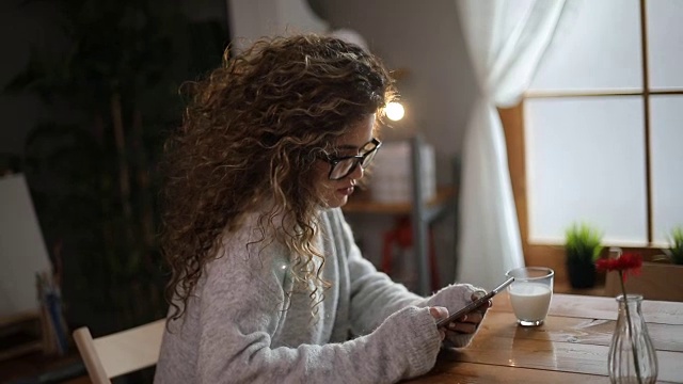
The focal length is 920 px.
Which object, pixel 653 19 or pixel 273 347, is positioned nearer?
pixel 273 347

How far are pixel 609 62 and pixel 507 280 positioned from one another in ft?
4.05

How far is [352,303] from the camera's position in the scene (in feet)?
6.32

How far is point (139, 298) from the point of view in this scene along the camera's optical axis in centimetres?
341

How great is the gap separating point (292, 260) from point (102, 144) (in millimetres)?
1996

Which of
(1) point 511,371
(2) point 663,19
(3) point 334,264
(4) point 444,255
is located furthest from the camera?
(4) point 444,255

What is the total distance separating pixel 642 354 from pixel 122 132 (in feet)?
8.13

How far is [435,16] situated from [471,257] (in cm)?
78

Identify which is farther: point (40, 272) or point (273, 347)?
point (40, 272)

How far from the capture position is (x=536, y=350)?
61.8 inches

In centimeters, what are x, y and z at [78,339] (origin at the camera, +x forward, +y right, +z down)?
(177, -51, 28)

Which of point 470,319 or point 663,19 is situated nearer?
point 470,319

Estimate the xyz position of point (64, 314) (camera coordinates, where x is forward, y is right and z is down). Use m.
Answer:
(3.14, -0.95, 0.42)

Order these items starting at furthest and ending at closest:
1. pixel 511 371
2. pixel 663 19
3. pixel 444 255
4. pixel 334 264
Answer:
pixel 444 255
pixel 663 19
pixel 334 264
pixel 511 371

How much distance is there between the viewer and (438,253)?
309 cm

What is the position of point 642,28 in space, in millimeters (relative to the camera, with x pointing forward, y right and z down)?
(2596, 854, -464)

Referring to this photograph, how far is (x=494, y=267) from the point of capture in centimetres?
277

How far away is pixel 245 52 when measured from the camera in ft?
5.62

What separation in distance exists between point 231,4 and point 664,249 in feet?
5.29

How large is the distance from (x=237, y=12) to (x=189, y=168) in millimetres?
1509

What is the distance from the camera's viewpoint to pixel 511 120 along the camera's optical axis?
285 cm

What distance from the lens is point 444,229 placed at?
306cm

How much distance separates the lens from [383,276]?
1946 millimetres
